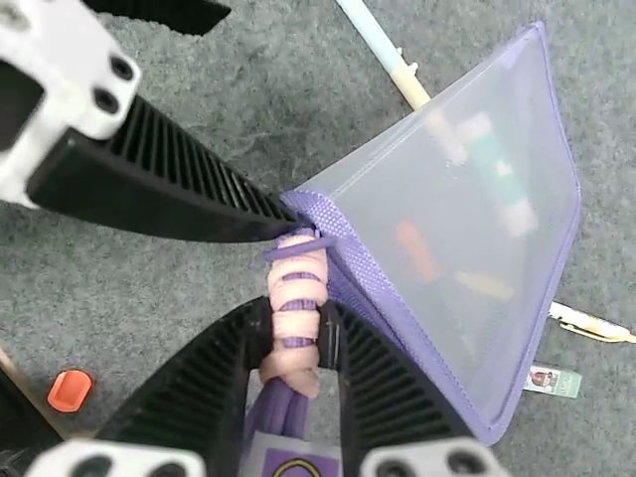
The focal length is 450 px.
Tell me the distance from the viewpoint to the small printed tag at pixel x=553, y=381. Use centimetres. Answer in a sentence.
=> From where the picture was taken, the small printed tag at pixel x=553, y=381 is about 28.8 centimetres away.
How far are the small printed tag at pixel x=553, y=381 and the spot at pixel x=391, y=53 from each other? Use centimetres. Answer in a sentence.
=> Taking depth into account, the small printed tag at pixel x=553, y=381 and the spot at pixel x=391, y=53 are 23.0 centimetres apart.
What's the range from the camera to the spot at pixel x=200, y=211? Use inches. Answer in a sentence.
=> Measured from the camera, the spot at pixel x=200, y=211 is 4.1 inches away.
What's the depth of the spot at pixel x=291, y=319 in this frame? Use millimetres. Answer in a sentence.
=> In this image, the depth of the spot at pixel x=291, y=319 is roughly 124 millimetres.
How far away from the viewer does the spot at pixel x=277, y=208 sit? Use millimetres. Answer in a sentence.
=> The estimated depth of the spot at pixel x=277, y=208 from the camera is 129 millimetres.
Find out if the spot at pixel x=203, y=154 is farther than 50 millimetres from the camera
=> Yes
